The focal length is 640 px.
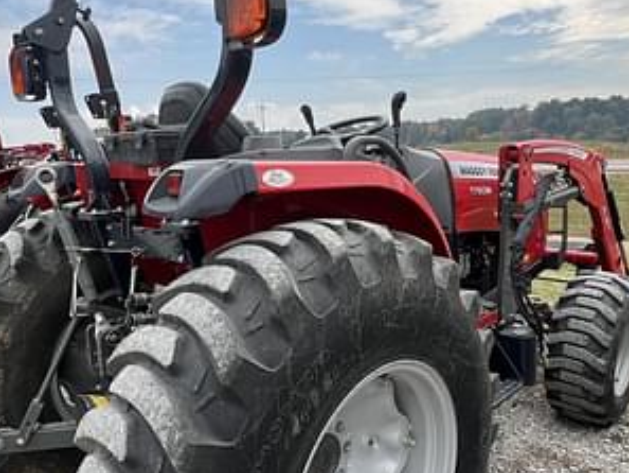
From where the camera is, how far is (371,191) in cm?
206

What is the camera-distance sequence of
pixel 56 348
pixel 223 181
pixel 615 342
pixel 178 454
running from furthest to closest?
pixel 615 342 > pixel 56 348 > pixel 223 181 > pixel 178 454

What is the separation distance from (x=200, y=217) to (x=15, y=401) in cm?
128

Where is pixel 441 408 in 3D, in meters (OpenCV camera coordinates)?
(0.36, 0.49, 1.83)

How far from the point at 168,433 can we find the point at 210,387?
113 millimetres

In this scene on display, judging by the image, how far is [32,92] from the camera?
2095 millimetres

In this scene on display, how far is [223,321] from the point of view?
1.27 metres

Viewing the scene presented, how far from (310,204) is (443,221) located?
3.97 ft

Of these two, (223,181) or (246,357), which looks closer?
(246,357)

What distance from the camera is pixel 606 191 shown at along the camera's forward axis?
166 inches

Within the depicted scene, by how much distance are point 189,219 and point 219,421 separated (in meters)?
0.47

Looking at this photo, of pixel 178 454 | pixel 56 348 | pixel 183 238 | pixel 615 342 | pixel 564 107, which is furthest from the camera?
pixel 564 107

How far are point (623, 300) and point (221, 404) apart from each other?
8.92ft

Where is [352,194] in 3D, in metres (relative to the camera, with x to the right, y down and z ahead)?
(0.12, -0.14, 2.06)

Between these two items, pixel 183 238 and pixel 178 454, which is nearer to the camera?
pixel 178 454

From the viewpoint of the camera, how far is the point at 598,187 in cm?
413

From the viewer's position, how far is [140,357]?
4.17 feet

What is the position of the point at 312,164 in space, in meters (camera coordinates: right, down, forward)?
(-0.01, -0.20, 1.74)

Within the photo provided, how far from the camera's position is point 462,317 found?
5.78 feet

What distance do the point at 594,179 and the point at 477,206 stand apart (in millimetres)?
1313

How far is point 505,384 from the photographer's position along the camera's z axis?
3.24m

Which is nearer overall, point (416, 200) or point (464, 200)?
point (416, 200)

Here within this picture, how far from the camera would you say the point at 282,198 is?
77.0 inches
